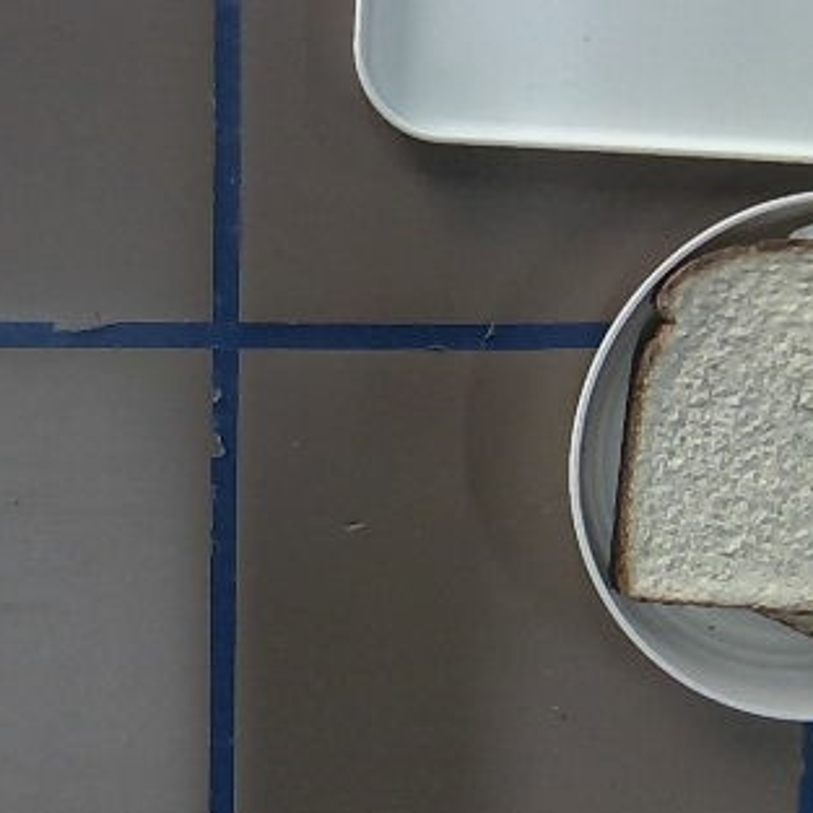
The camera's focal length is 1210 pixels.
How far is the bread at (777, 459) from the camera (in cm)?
46.2
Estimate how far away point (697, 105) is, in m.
0.456
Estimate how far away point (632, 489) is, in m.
0.461
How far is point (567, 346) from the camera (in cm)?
47.6
